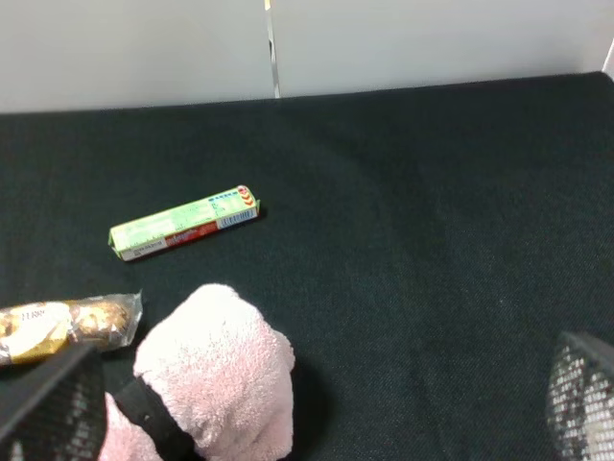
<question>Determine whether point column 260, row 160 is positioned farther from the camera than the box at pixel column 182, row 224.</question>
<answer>Yes.</answer>
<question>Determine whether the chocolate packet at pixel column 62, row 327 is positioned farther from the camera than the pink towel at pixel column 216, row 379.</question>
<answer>Yes.</answer>
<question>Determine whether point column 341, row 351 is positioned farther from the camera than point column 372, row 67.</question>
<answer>No.</answer>
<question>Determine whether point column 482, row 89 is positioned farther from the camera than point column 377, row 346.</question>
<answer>Yes.</answer>
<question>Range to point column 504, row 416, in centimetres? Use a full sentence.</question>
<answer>The photo places point column 504, row 416 at a depth of 39.4 cm.</answer>
